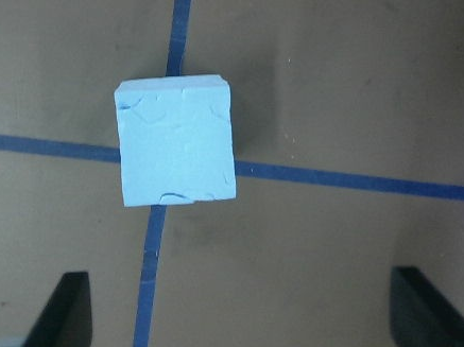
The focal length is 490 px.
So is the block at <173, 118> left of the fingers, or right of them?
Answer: Left.
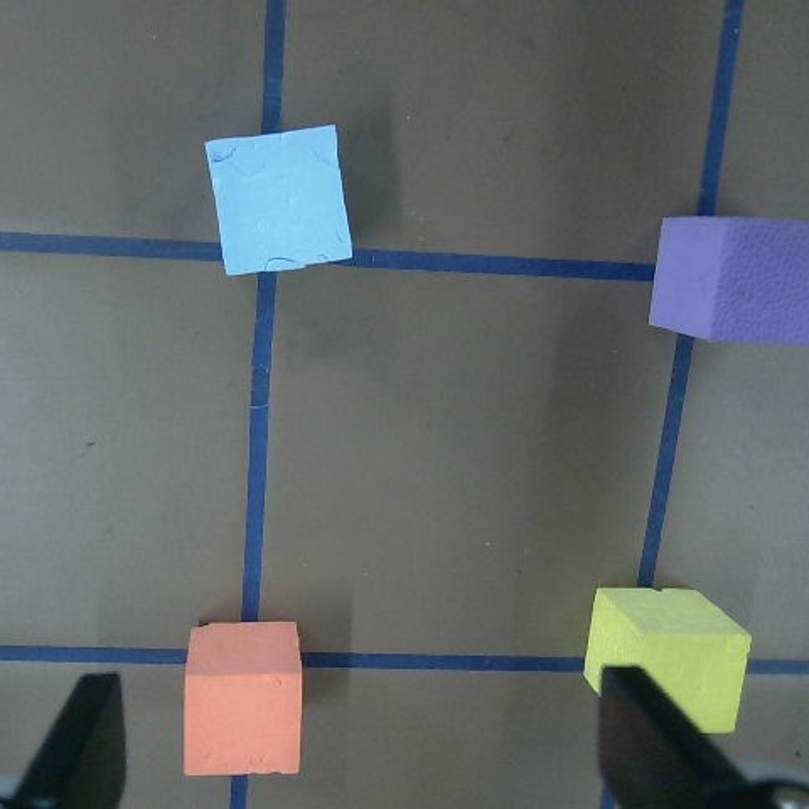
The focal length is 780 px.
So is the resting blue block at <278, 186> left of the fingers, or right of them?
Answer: Left.
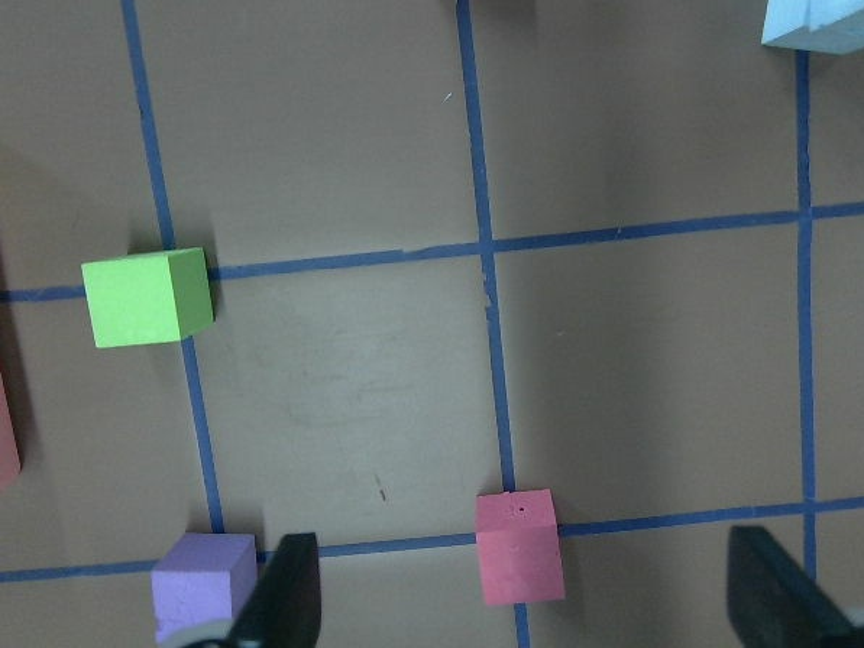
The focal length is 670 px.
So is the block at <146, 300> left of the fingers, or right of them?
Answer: Left.
